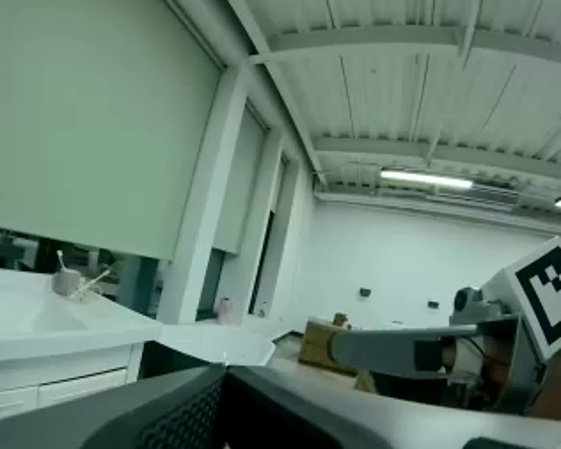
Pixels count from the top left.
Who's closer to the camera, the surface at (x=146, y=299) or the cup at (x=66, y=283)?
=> The cup at (x=66, y=283)
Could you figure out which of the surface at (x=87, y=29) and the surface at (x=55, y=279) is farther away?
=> The surface at (x=87, y=29)
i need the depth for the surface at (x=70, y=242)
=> 1.03 m
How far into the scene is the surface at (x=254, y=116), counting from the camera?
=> 2.82 m
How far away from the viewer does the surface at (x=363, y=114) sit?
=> 3.12 m
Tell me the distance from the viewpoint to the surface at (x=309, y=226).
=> 5.06 m
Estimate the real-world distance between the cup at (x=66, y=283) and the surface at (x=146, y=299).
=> 1.29 m
